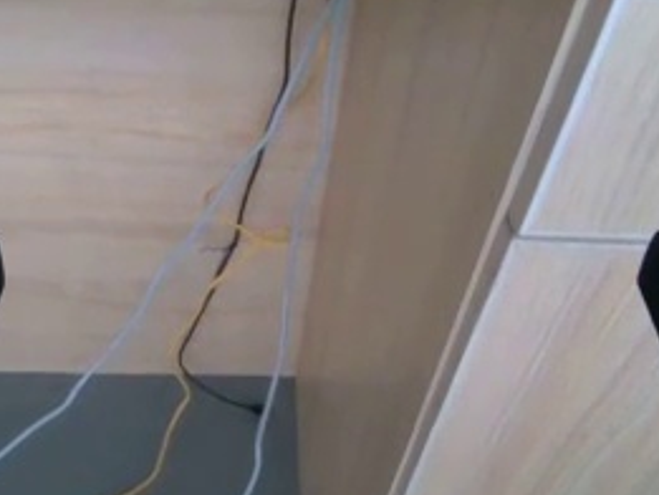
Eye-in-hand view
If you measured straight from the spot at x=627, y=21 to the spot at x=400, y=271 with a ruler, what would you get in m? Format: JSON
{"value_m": 0.308}
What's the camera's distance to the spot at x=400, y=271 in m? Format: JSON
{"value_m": 0.621}
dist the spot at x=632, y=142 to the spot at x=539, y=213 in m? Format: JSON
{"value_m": 0.054}
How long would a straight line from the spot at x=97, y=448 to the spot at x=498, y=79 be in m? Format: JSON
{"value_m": 0.920}
